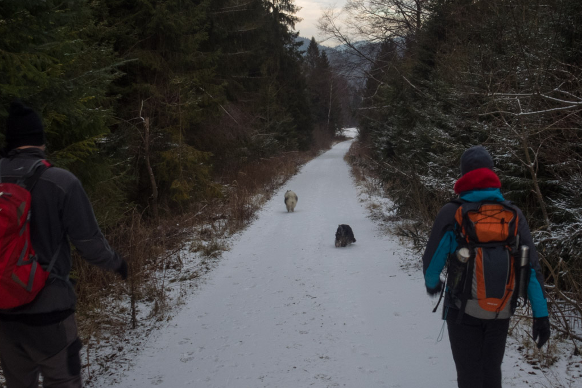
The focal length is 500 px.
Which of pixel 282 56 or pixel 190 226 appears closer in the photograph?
pixel 190 226

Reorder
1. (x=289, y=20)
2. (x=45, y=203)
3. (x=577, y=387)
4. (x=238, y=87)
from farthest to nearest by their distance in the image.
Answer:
(x=289, y=20) → (x=238, y=87) → (x=577, y=387) → (x=45, y=203)

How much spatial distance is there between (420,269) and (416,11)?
1349 cm

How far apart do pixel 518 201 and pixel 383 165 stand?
10471mm

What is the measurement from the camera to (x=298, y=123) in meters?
41.2

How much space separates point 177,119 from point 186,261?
5.46m

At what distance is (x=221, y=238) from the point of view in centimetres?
1167

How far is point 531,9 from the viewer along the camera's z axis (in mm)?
9463

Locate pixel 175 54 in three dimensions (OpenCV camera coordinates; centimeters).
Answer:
(-311, -382, 1402)

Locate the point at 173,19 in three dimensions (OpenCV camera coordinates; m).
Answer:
(-2.98, -4.49, 13.20)

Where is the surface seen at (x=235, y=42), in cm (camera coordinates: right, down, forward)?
(-195, -554, 1858)

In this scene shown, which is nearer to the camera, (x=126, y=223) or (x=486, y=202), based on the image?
(x=486, y=202)

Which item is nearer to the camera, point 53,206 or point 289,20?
point 53,206

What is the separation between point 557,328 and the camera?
529cm

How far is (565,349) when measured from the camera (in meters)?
4.94

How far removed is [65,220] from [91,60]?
5777mm

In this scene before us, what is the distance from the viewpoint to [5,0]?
428 centimetres

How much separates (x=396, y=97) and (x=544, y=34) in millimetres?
9379

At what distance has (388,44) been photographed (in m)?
19.3

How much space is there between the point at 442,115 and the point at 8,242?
31.4ft

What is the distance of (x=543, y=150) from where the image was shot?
6.83 meters

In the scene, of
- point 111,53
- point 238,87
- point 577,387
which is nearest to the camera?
point 577,387

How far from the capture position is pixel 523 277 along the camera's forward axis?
9.72 ft
